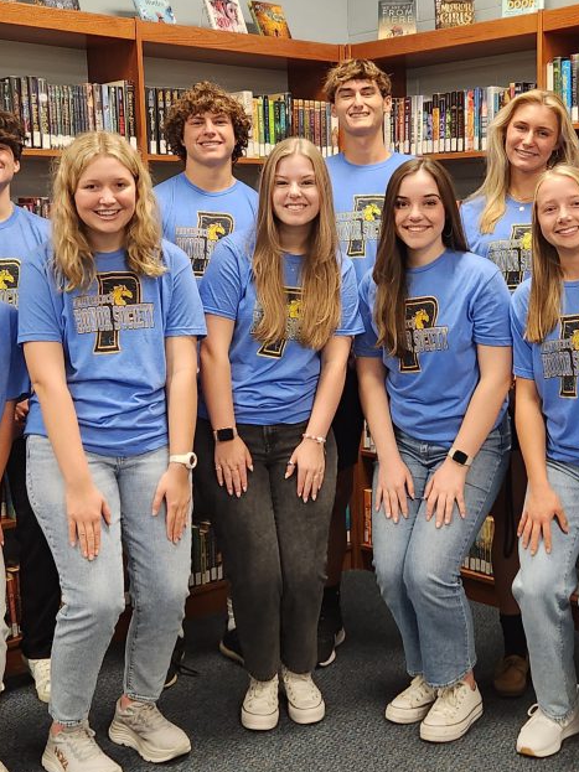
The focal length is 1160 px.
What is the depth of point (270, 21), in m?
4.445
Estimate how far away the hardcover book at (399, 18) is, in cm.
447.3
